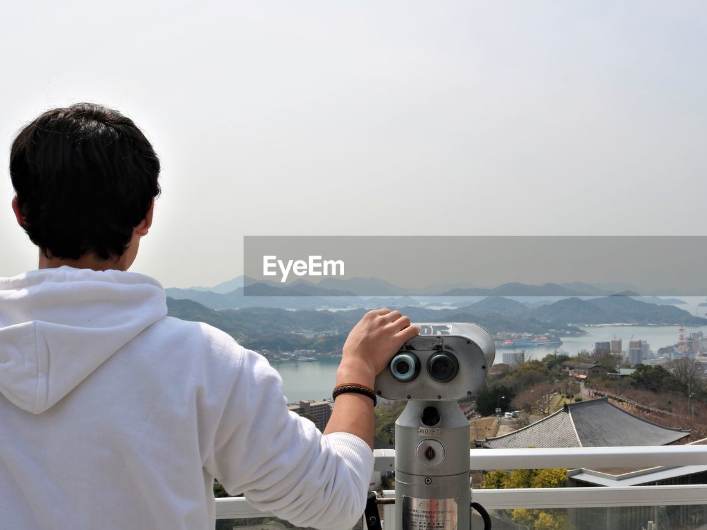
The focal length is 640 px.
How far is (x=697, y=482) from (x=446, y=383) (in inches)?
36.3

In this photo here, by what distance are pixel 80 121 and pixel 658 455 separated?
1.52 metres

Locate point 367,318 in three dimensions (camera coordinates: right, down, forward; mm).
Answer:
(22, 87, 1031)

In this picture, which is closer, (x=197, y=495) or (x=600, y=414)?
(x=197, y=495)

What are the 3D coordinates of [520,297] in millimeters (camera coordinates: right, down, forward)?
(862, 167, 3310)

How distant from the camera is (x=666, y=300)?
350 centimetres

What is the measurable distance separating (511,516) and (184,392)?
1.22 meters

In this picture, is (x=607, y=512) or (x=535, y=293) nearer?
(x=607, y=512)

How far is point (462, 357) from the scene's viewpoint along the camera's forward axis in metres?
1.15

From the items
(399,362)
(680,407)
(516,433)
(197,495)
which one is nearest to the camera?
(197,495)

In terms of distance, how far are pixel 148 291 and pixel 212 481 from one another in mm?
228

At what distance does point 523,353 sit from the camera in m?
2.61

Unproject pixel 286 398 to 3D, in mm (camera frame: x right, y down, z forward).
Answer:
(-72, 145, 702)

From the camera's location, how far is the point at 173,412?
621 mm

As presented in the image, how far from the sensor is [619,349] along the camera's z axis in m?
3.03

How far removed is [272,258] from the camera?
402 centimetres

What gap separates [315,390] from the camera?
64.0 inches

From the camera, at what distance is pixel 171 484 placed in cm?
63

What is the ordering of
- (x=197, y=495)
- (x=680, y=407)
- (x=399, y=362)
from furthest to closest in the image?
(x=680, y=407) > (x=399, y=362) > (x=197, y=495)

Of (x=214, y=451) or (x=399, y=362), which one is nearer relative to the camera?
(x=214, y=451)

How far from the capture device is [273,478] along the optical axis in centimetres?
68

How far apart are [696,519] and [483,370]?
92cm

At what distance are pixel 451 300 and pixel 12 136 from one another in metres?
2.73
